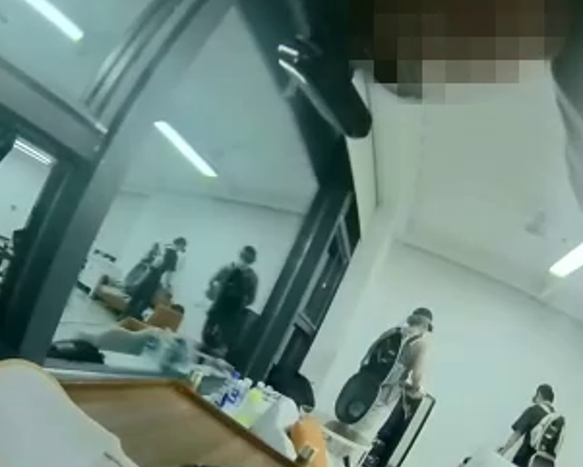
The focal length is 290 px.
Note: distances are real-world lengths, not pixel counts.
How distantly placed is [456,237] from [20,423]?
4182 mm

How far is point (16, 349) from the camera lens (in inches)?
16.15

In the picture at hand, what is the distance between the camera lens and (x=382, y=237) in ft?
10.457

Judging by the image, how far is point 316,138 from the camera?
2167mm

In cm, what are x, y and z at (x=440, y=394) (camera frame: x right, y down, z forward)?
(184.4, 169.2, 309.1)

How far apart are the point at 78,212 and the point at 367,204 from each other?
264.8 centimetres

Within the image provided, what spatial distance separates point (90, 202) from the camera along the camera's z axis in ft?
1.807

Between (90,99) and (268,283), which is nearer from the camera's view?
(90,99)

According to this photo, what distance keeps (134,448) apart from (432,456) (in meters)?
3.880

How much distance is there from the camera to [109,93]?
1.946 ft

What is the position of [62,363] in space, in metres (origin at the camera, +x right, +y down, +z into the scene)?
(-0.702, 0.376, 0.656)

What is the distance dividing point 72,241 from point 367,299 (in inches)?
116.83

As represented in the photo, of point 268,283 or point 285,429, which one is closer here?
point 285,429

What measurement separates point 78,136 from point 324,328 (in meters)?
2.703

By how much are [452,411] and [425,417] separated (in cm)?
37.1

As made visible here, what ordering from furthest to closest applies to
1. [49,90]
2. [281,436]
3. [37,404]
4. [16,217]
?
[281,436]
[16,217]
[49,90]
[37,404]

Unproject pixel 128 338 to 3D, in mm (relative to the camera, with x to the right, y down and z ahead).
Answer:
(-868, 542, 1339)

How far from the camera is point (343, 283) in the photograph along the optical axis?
3027 mm

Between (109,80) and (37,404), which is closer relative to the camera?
(37,404)

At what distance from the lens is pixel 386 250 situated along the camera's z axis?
10.841ft

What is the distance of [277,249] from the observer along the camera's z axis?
2.269 metres

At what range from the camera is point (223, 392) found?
119.4 centimetres

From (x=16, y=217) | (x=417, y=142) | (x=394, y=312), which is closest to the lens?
(x=16, y=217)
